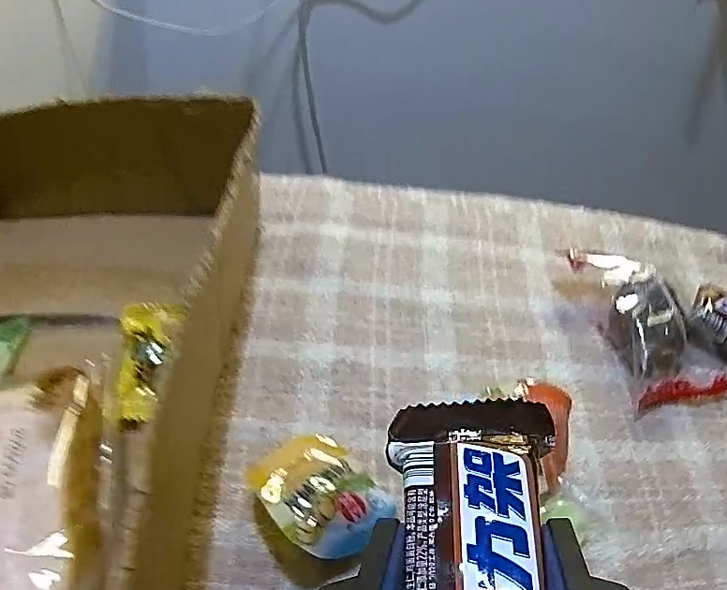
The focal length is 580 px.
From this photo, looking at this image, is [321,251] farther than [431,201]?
No

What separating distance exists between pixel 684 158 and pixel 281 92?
0.537 m

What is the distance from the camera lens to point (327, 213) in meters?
0.291

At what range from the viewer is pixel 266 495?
0.153 m

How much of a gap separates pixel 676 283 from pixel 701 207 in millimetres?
575

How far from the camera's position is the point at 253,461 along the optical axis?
0.183 m

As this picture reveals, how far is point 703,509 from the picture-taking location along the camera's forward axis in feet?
0.572

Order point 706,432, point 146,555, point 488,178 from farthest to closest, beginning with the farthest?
point 488,178 > point 706,432 > point 146,555

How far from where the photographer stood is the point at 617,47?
24.08 inches

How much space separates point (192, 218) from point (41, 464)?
0.554 feet

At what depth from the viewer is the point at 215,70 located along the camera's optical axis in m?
0.665

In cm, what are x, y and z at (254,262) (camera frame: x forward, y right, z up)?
(25.9, -5.0, 1.5)

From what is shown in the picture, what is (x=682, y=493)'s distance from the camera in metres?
0.180

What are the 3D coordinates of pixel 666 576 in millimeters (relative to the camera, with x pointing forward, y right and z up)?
(154, 98, -92)

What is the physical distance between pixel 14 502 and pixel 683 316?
0.827ft

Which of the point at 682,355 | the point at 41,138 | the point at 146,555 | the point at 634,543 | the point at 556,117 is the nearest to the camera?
the point at 146,555

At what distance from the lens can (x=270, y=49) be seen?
648 mm

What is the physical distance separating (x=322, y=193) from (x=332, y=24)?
0.416 meters

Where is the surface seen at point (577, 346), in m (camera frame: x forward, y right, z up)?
(0.234, 0.091, -0.021)

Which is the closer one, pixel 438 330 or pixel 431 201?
pixel 438 330

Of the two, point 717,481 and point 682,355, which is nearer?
point 717,481

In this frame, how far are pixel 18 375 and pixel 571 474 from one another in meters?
0.214

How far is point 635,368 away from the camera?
0.222 metres
